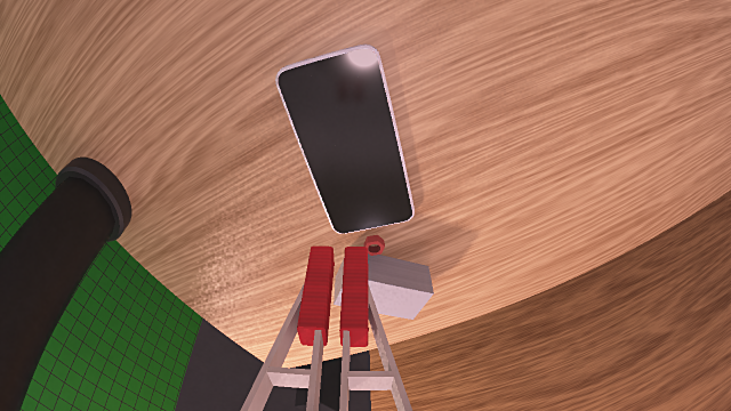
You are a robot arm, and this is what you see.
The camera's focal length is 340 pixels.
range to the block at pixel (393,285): 0.28 m
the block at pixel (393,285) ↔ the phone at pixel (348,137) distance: 0.13 m
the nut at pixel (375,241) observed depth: 0.29 m
